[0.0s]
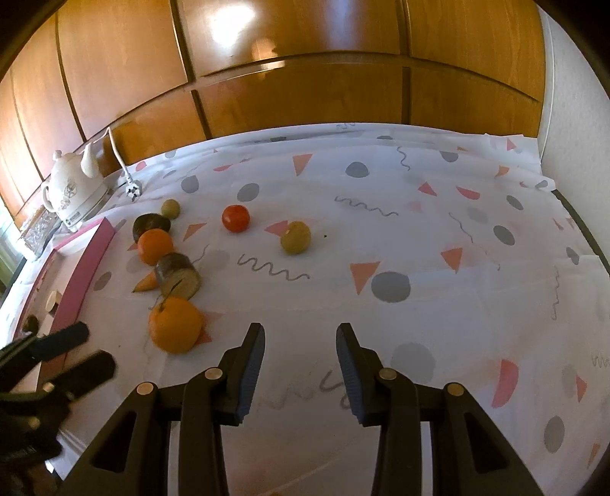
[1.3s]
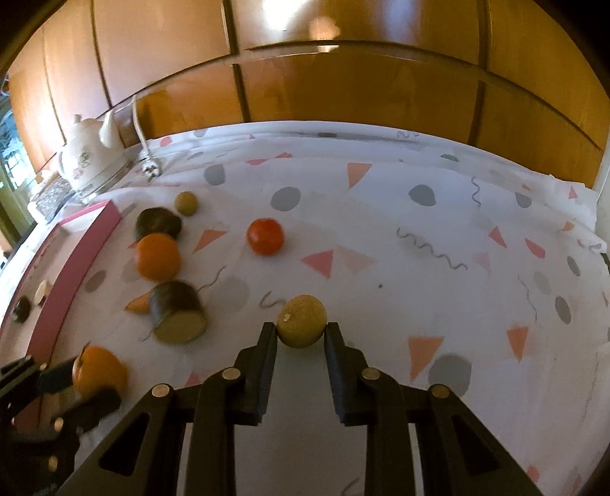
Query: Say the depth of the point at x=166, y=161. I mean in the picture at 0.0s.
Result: around 396 millimetres
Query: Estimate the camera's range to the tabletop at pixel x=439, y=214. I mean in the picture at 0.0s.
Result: around 216 millimetres
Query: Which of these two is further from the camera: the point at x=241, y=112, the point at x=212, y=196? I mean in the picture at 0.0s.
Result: the point at x=241, y=112
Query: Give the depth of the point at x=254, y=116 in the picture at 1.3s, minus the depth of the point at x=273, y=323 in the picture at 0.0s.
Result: 184 millimetres
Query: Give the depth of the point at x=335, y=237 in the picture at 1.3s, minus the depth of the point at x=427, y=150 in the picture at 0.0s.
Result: -66 millimetres
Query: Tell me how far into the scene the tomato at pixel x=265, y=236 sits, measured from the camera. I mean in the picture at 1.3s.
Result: around 170 millimetres
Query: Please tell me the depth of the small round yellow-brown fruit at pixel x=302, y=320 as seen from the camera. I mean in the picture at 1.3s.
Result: around 111 millimetres
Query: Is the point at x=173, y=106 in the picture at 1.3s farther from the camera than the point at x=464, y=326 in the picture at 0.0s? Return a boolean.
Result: true
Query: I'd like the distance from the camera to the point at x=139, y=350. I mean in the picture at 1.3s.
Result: around 129 millimetres
